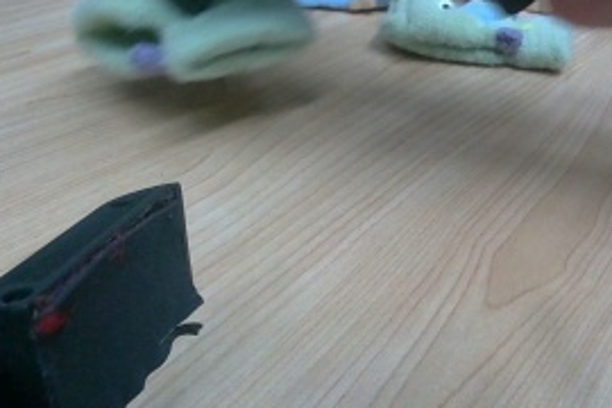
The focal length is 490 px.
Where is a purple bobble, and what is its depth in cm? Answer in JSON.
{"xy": [508, 37], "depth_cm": 28.5}
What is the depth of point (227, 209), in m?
0.184
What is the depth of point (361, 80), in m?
0.269
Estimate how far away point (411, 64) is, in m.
0.288
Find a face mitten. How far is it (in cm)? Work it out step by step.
Position in the image: (141, 37)
Opposite edges: (73, 18), (312, 38)
Size in pixels = √((312 − 73)² + (38 − 18)²) = 240 px
Real size ≈ 10.5 cm
Depth = focal length × real size ÷ size in pixels = 490 × 10.5 ÷ 240 = 21.4 cm
